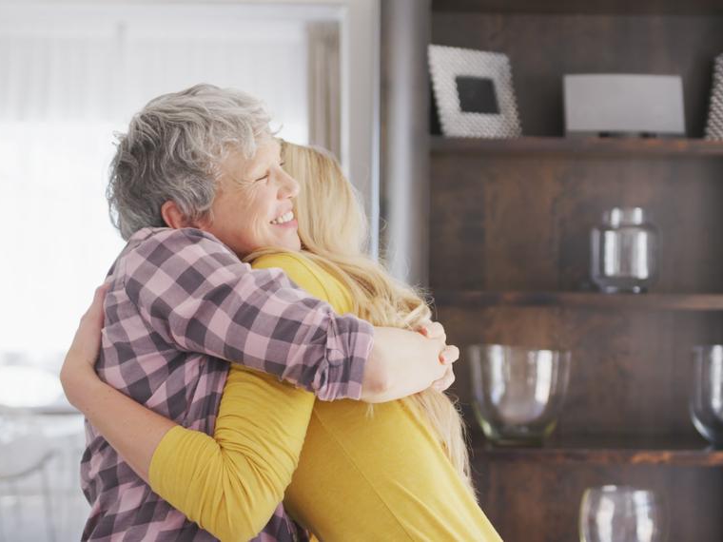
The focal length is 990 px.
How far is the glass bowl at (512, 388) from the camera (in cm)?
209.8
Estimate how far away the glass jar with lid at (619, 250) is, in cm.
219.7
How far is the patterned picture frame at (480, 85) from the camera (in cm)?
218.8
